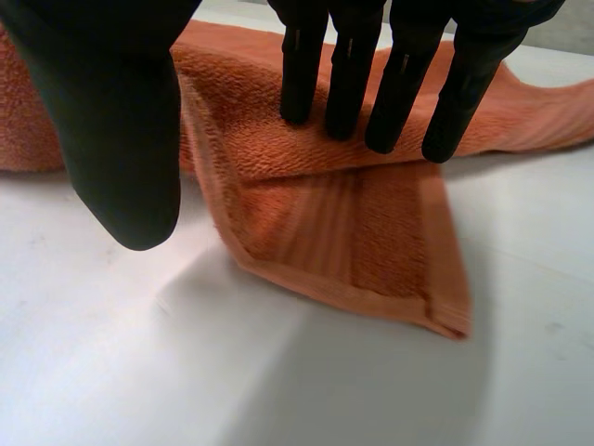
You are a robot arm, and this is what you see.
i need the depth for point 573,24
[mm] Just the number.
513
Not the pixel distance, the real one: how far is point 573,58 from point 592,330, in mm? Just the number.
497
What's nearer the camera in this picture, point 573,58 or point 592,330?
point 592,330
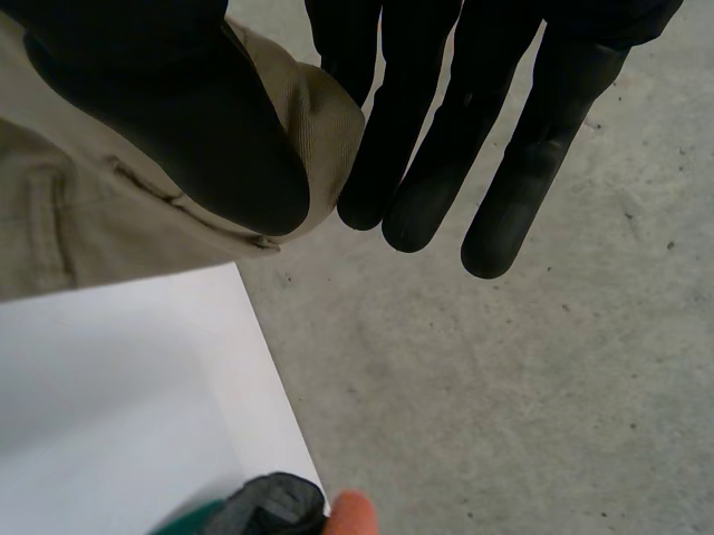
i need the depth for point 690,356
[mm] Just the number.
569
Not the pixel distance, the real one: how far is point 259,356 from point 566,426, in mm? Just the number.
457
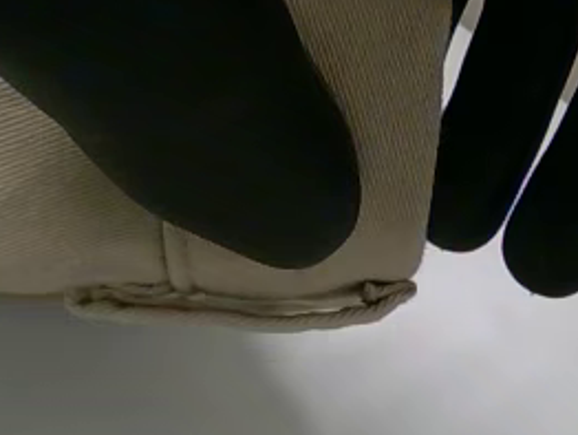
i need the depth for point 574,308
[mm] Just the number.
354
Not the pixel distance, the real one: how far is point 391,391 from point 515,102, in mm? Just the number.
144
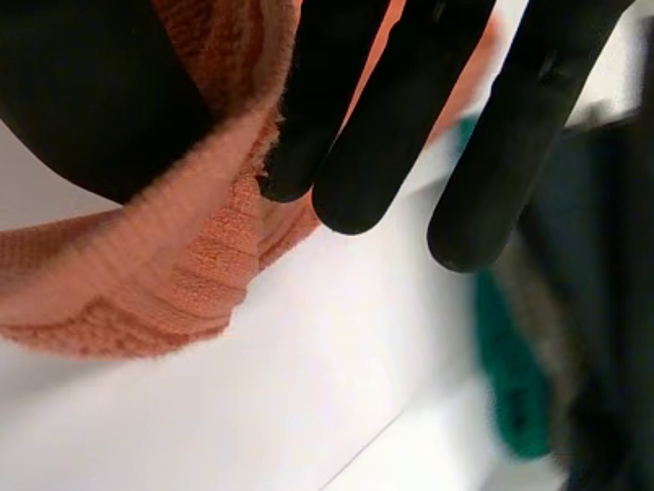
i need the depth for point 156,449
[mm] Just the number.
234
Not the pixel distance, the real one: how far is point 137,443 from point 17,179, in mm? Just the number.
103
